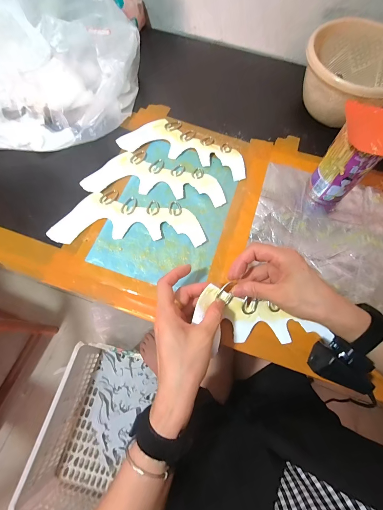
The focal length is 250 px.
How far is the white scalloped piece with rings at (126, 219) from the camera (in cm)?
37.9
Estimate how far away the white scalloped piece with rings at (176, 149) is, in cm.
43.8
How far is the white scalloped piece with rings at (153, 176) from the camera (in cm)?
41.3
